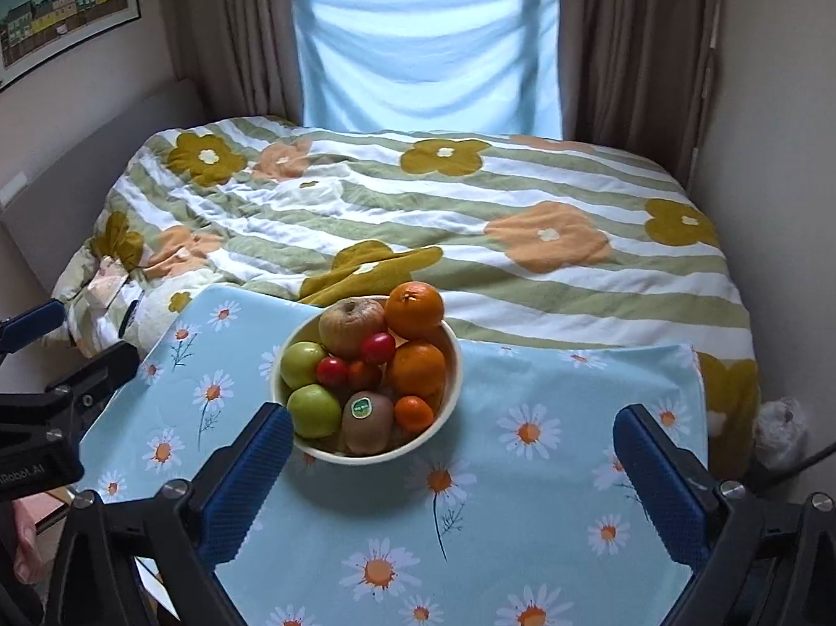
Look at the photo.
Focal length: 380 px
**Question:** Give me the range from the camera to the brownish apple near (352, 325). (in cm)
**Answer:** The brownish apple near (352, 325) sits about 35.9 centimetres away.

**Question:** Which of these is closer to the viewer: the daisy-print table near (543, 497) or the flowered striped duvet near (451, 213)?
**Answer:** the daisy-print table

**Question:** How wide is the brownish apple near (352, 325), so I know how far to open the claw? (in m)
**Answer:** That'd be about 0.071 metres.

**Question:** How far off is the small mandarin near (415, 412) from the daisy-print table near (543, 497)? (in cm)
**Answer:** The distance is about 14.1 centimetres.

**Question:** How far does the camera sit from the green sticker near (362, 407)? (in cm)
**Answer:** The depth is 32.4 centimetres.

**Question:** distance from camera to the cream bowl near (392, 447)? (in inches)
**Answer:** Its depth is about 12.9 inches.

